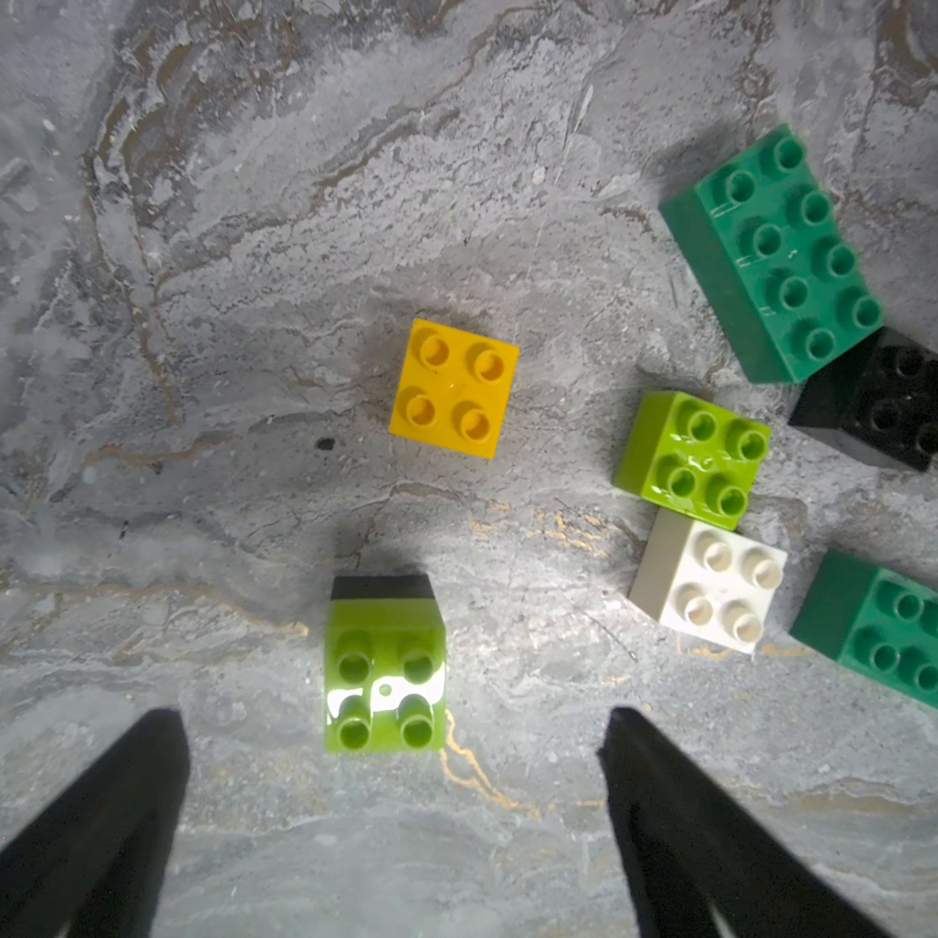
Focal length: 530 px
If I want the fingers aimed exactly at the lime brick at (691, 458), how do I shift them without going forward, in cm? Roughly is fine.
Answer: 9 cm right, then 1 cm up.
Is the white brick at (708, 581) leftwards compared to the claw? Yes or no?
Answer: No.
Relative move from jaws to the lone yellow brick at (456, 388), in cm? Roughly is fine.
Answer: 2 cm right, then 3 cm up, then 8 cm forward.
To get my fingers lined up with the black brick at (883, 398), which way and how far do I move sideways, in cm? Roughly is fine.
Answer: 14 cm right.
In the end effector frame, what up/down move lines me up with the black brick at (883, 398), in cm? Roughly is fine.
Answer: 3 cm up.
What's the z-distance of the lime brick at (691, 458) from the camera, in cm? Roughly is fine.
Answer: 16 cm.
